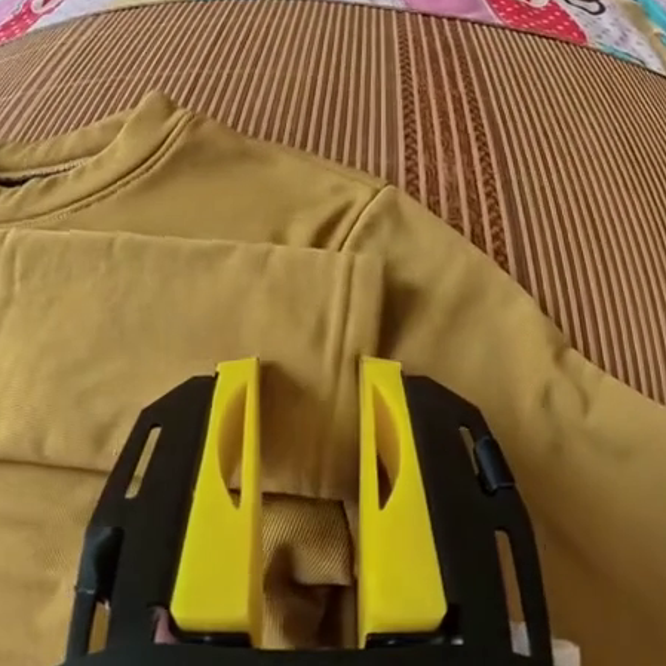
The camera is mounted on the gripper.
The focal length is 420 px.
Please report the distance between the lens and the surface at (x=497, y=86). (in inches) I'd say 13.6in.
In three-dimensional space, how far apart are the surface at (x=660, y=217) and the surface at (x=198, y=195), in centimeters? Looks like 37.1cm.
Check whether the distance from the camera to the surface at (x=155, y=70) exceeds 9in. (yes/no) Yes.
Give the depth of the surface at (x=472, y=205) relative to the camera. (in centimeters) 28.0cm or so.
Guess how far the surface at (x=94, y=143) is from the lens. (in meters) Somewhere near 0.262m.
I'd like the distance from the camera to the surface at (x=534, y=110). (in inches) 13.3in.
